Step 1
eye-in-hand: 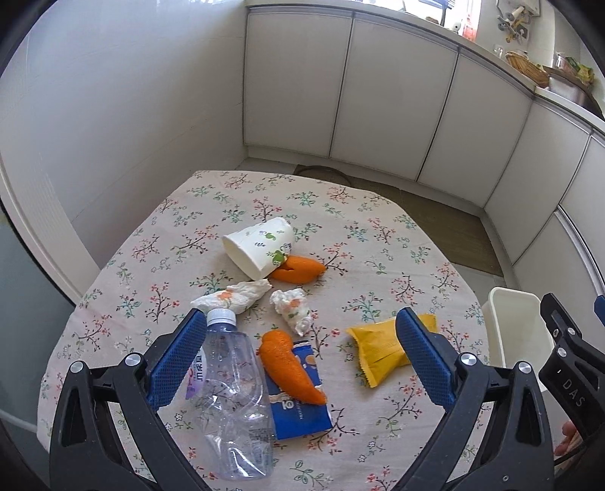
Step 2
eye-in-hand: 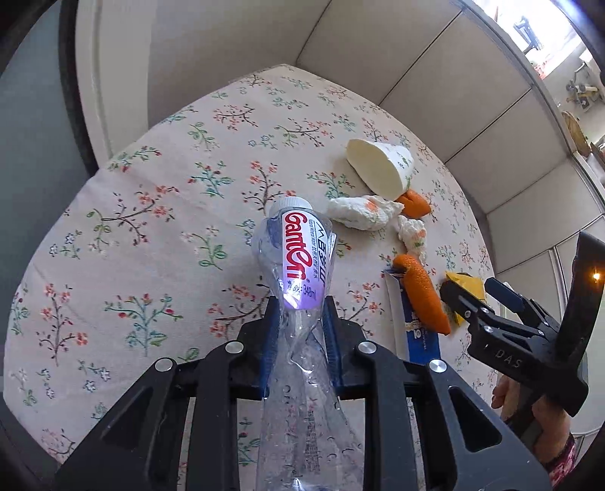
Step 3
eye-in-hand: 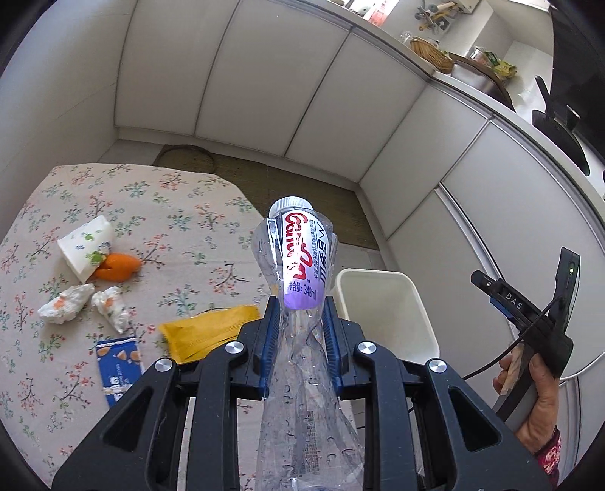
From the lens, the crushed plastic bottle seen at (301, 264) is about 115 millimeters away.
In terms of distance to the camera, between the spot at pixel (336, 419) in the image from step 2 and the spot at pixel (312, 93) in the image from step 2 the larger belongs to the spot at pixel (312, 93) in the image from step 2.
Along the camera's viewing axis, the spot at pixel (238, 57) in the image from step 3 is 590 millimeters out.
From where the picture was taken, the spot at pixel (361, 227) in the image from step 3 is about 1026 millimeters away.
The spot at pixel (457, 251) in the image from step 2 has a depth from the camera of 312 millimeters.
